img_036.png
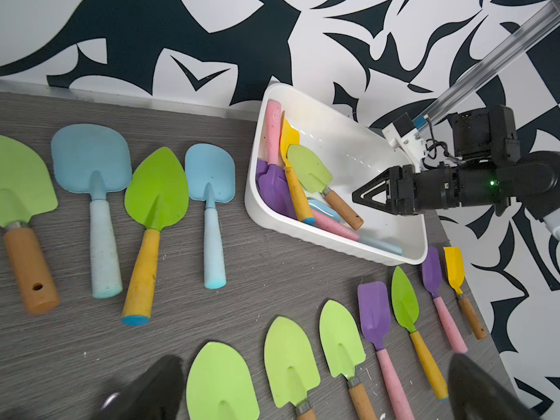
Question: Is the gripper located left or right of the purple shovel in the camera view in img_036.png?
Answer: Left

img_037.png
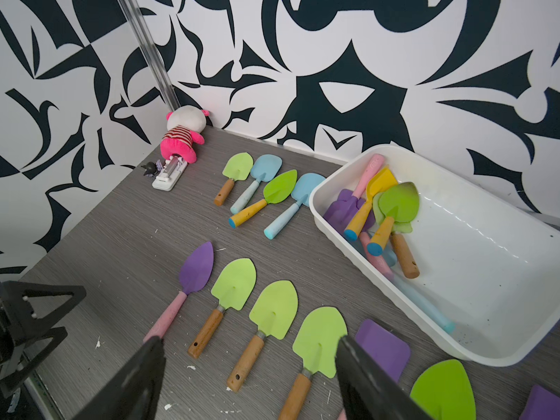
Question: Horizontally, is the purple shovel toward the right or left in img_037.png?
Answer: Right

